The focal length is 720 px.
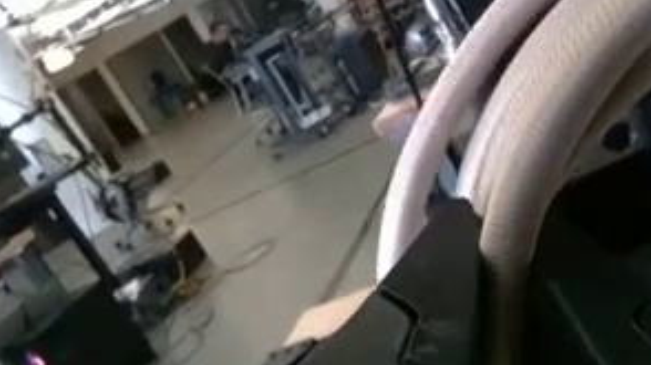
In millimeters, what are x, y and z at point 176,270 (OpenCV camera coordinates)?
(-852, 510, 4476)

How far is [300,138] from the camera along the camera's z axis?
5.565 m

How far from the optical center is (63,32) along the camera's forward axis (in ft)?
16.774

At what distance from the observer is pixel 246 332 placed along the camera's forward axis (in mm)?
3443

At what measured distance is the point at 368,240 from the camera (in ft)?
11.785

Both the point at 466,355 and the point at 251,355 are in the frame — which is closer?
the point at 466,355

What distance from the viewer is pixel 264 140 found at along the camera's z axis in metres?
5.792

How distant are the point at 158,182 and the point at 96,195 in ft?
2.184

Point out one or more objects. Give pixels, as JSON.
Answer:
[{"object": "strands", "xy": [618, 1]}]

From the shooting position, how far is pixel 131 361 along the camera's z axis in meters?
3.656

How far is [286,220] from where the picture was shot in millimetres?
4583

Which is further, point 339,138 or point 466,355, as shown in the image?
point 339,138

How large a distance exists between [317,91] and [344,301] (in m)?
4.465

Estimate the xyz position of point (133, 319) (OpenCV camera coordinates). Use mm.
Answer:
(-915, 664, 3787)

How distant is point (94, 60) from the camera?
5.208 meters

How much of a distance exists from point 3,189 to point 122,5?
6.076ft

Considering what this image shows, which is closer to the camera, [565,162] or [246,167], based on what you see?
[565,162]

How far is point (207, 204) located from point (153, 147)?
0.546 m
